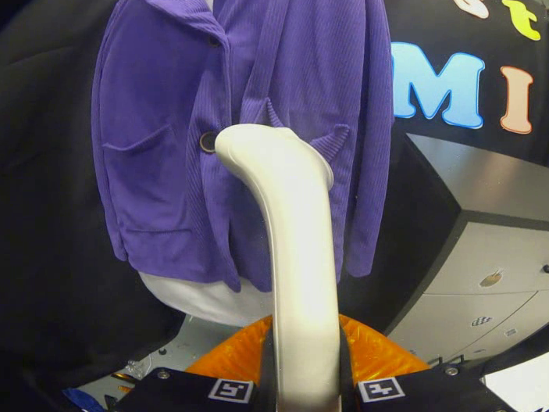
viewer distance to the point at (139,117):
0.263 m
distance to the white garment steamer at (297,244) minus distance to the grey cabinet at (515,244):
-0.086 m
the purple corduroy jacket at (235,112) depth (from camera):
0.233 m
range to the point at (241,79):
0.217 m
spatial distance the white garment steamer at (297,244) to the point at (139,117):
0.268 m
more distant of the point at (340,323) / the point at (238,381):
the point at (340,323)
